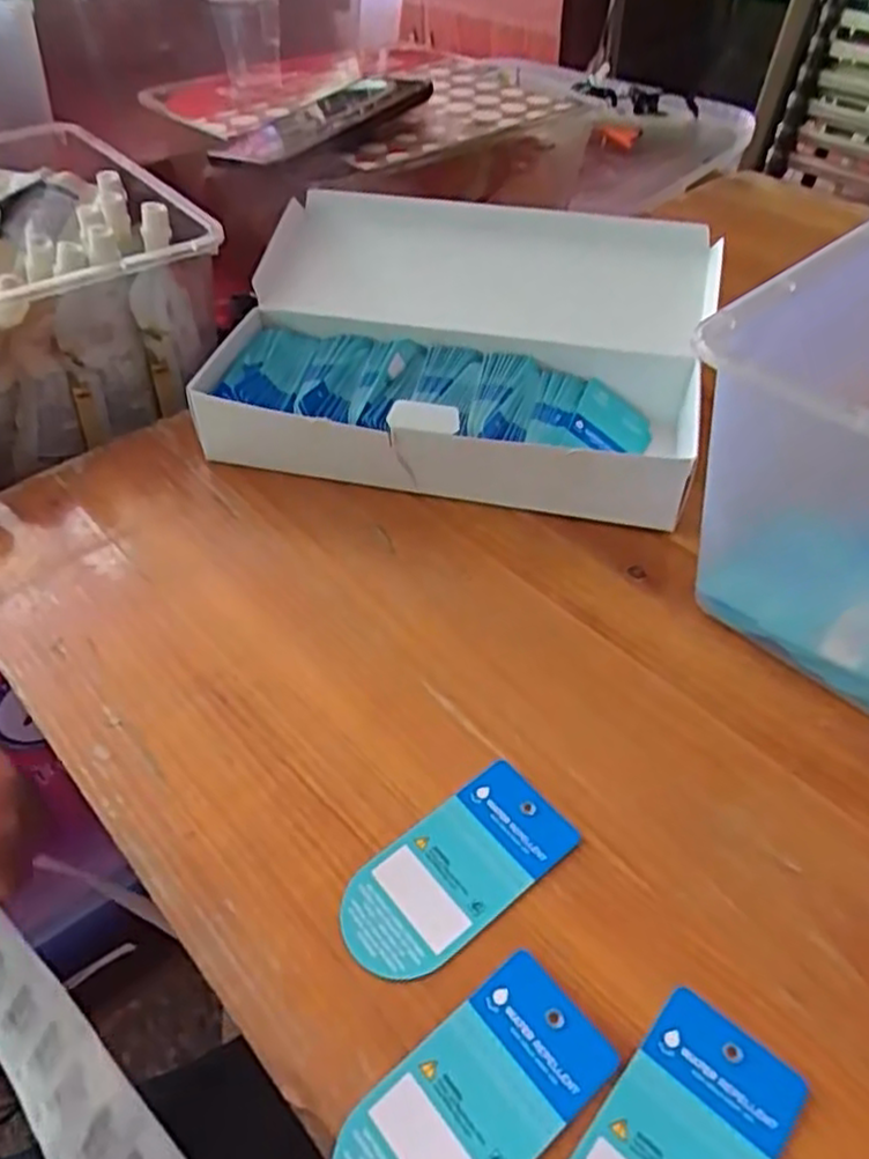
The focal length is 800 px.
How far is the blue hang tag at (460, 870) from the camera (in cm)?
30.5
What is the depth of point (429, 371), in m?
0.43
